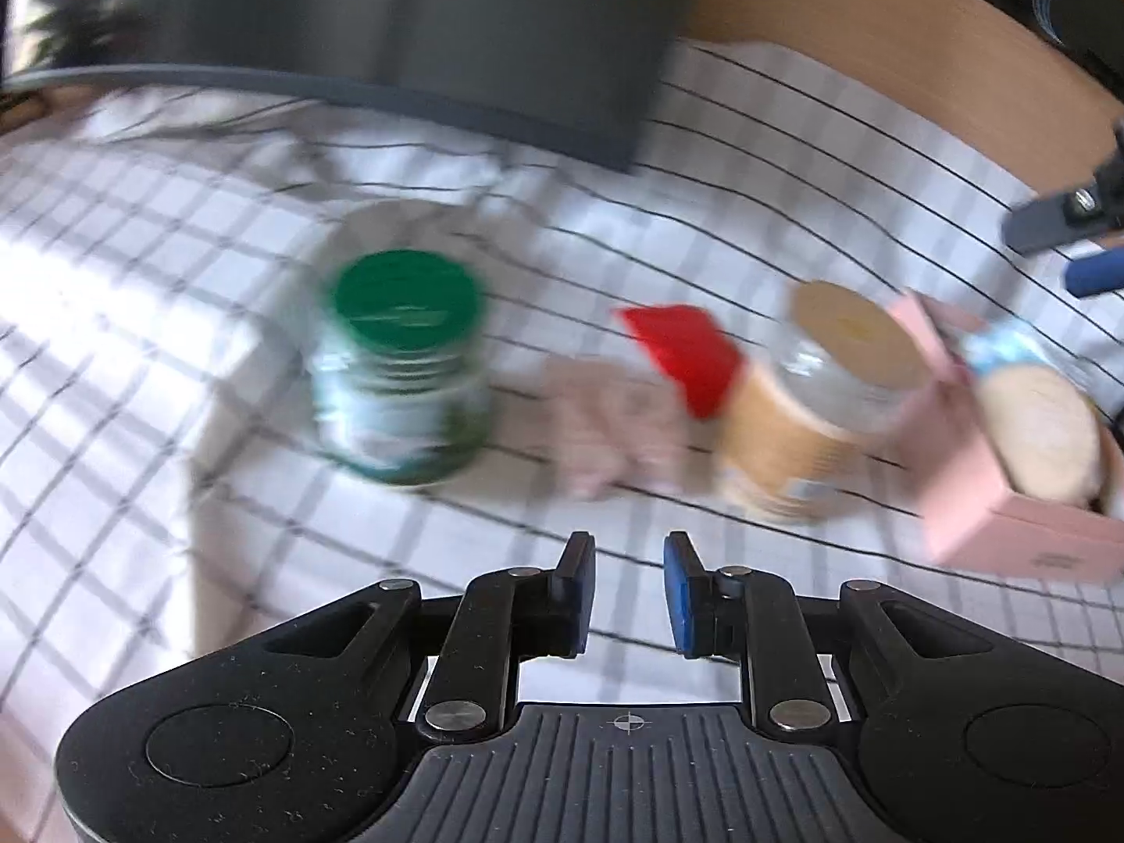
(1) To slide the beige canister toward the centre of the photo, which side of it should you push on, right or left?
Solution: Right.
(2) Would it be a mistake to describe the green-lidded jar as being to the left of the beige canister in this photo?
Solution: No.
